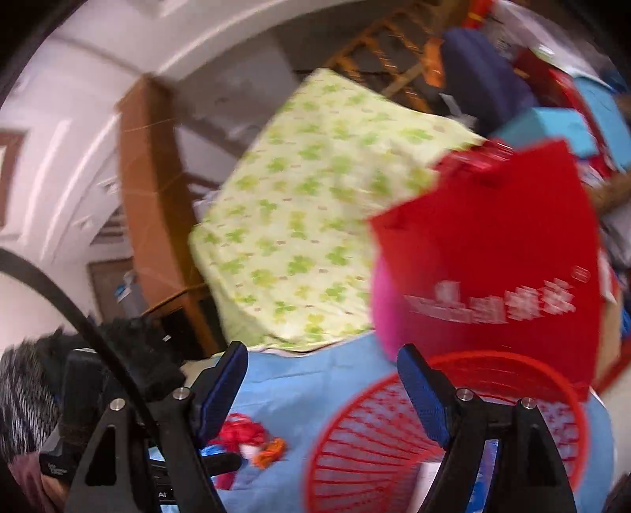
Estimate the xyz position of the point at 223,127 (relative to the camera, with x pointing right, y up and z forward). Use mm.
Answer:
(-1327, 2088, 2690)

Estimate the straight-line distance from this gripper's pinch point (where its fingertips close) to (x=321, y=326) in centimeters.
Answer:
88.4

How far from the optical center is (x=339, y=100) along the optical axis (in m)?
0.965

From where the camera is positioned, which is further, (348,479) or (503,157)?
(348,479)

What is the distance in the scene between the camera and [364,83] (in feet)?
3.555

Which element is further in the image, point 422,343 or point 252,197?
point 252,197

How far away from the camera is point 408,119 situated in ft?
2.142

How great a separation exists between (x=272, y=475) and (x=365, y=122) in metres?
1.121

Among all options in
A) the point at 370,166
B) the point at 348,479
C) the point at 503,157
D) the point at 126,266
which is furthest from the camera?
the point at 126,266

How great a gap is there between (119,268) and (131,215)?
371.5 centimetres

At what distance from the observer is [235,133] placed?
9.758 feet

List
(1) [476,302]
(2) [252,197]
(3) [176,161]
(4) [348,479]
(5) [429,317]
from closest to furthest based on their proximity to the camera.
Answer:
(4) [348,479] → (1) [476,302] → (5) [429,317] → (2) [252,197] → (3) [176,161]

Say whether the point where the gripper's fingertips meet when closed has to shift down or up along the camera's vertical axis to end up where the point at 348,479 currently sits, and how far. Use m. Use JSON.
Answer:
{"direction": "down", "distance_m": 0.164}

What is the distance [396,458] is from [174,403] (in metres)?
0.265

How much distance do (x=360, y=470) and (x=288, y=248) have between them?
3.524 ft

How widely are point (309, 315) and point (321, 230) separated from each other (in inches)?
15.97

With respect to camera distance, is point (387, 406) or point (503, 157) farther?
point (387, 406)

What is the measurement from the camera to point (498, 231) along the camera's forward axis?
19.0 cm

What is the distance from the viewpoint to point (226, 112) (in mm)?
2410

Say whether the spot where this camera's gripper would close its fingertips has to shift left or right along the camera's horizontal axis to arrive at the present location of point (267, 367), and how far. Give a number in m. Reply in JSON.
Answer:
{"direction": "left", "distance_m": 0.185}

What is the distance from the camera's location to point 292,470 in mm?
301

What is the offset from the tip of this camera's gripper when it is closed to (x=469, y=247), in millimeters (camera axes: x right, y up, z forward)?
(160, 69, 93)

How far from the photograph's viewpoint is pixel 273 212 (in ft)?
3.945

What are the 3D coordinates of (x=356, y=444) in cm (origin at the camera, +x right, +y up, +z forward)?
(4.0, -17.7, 21.4)

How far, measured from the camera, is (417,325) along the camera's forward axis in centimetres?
37.6

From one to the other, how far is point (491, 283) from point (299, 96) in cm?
144.9

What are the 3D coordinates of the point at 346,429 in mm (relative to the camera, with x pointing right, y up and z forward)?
(28, -156, 215)
